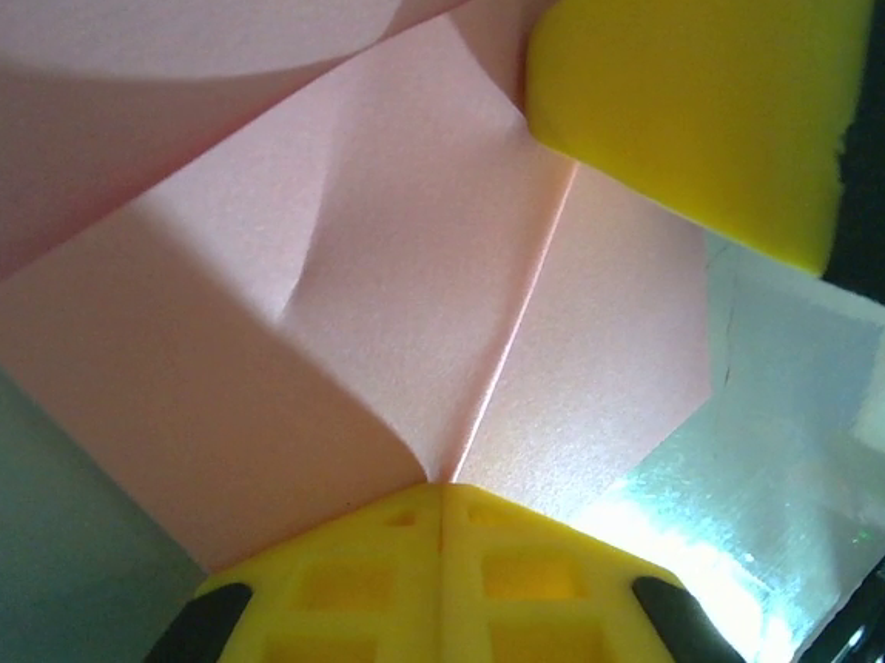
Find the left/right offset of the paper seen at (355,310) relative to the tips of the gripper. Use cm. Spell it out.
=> one centimetre to the left
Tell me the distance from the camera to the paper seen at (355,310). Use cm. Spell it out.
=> seven centimetres
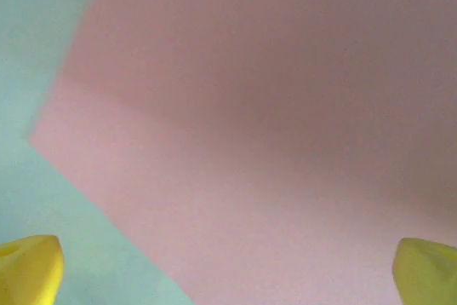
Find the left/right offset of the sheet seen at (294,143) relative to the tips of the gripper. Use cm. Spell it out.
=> two centimetres to the right
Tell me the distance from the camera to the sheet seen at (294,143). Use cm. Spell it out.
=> eleven centimetres
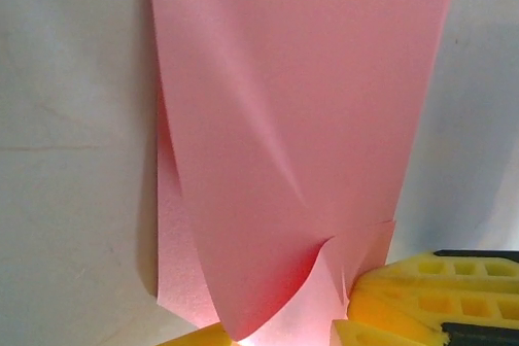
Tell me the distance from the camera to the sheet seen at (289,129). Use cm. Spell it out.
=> ten centimetres
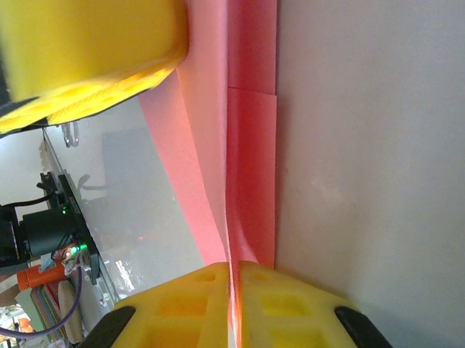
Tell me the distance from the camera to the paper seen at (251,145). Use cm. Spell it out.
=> eight centimetres
